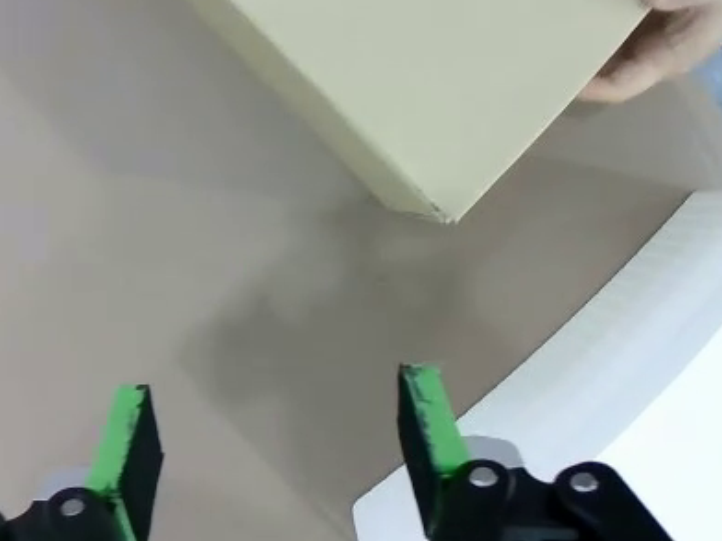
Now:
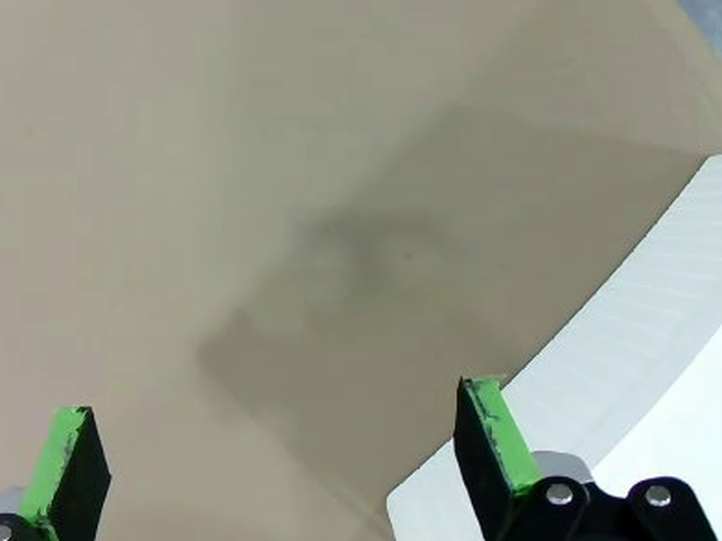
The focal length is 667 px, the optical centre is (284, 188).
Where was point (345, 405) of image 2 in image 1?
[319, 412]
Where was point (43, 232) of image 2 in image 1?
[34, 227]
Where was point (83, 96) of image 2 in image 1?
[80, 95]
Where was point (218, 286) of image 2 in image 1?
[202, 289]
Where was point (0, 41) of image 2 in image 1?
[2, 35]
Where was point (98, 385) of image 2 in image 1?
[86, 378]
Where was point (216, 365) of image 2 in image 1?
[196, 366]
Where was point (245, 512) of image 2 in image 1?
[217, 510]
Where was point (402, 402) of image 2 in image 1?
[375, 412]
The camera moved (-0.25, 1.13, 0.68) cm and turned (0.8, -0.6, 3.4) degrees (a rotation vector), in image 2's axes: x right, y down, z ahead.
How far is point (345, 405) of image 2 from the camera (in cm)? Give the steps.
Same point in image 1: (319, 412)
Lens distortion: too large to triangulate
Depth by eye ~ 37.9 cm
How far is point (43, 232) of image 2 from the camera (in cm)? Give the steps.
Same point in image 1: (34, 227)
Lens distortion: too large to triangulate
Depth by eye ~ 37.1 cm
